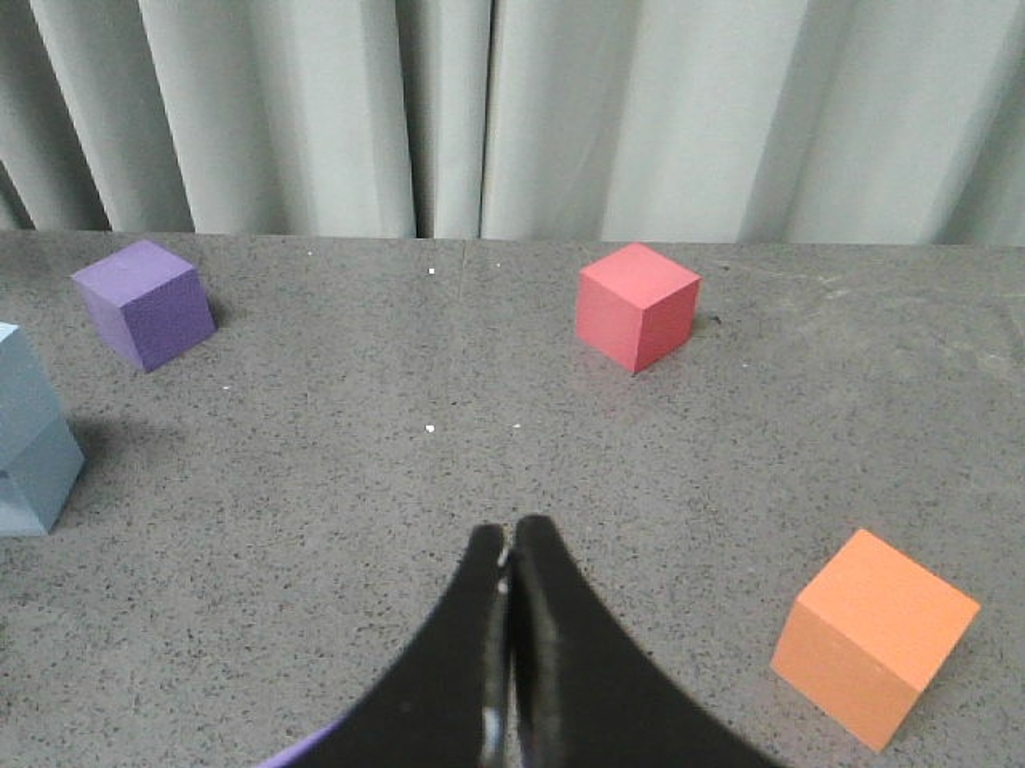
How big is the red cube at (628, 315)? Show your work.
Physical span ≈ 8.1 cm
Edges: (607, 354), (661, 256)
Span in the image = √((661 − 607)² + (354 − 256)²) = 112 px
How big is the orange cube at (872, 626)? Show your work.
Physical span ≈ 8.2 cm
Edges: (818, 705), (915, 564)
Span in the image = √((915 − 818)² + (705 − 564)²) = 171 px
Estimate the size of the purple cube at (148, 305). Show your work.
Physical span ≈ 8.5 cm
Edges: (120, 249), (175, 356)
Span in the image = √((175 − 120)² + (356 − 249)²) = 120 px
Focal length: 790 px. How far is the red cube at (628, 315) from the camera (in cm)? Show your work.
Distance from the camera = focal length × physical span / span in the image = 790 × 8.1 / 112 = 57.1 cm
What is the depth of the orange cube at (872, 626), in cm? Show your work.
Distance from the camera = focal length × physical span / span in the image = 790 × 8.2 / 171 = 37.9 cm
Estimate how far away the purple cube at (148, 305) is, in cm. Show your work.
Distance from the camera = focal length × physical span / span in the image = 790 × 8.5 / 120 = 56.0 cm
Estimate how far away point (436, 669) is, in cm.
7.6
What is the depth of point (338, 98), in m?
0.632
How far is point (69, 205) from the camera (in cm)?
71.6
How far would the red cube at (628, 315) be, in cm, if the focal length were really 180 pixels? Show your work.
Distance from the camera = focal length × physical span / span in the image = 180 × 8.1 / 112 = 13.0 cm
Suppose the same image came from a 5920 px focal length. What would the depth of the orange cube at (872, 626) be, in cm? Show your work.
Distance from the camera = focal length × physical span / span in the image = 5920 × 8.2 / 171 = 283.9 cm
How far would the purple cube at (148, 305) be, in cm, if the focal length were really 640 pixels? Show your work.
Distance from the camera = focal length × physical span / span in the image = 640 × 8.5 / 120 = 45.3 cm
